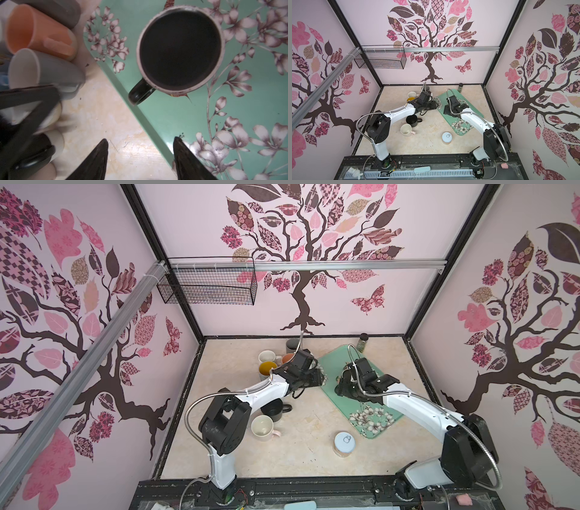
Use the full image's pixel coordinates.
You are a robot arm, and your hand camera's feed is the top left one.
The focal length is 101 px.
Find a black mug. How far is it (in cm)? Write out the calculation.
Pixel: (179, 51)
Edge pixels: (136, 50), (220, 64)
Apparent size = sqrt((220 - 136)^2 + (64 - 50)^2) = 85 px
Physical size: about 7.9 cm
Distance from the camera = focal length * physical size / apparent size = 101 * 7.9 / 85 = 9.4 cm
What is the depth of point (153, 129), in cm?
19.8
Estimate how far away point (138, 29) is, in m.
0.211
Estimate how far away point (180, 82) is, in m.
0.097
